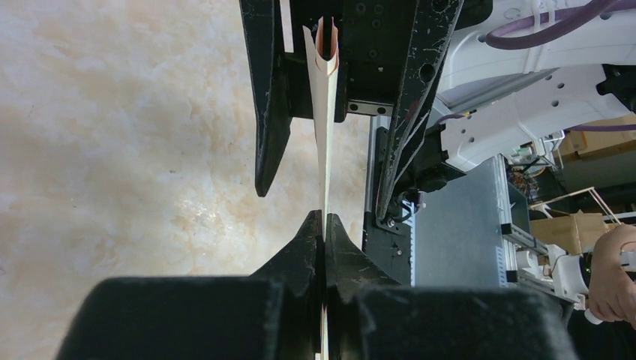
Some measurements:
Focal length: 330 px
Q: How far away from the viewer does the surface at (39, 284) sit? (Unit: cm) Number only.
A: 26.4
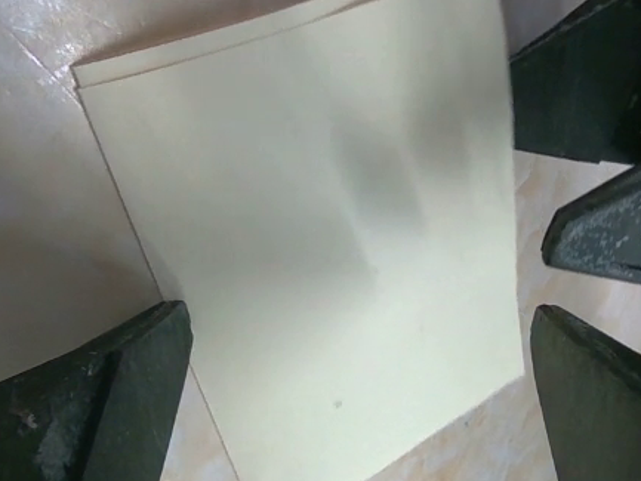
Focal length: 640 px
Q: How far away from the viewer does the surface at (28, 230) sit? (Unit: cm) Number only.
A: 12.6
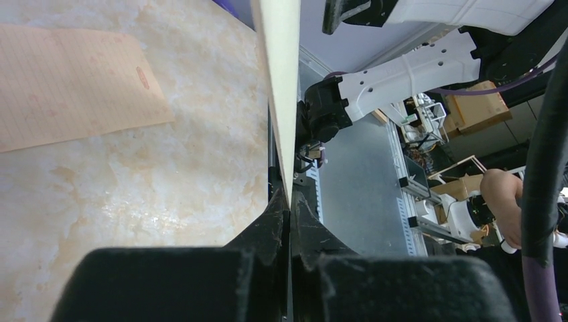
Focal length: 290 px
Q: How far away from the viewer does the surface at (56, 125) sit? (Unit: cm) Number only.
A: 30.7
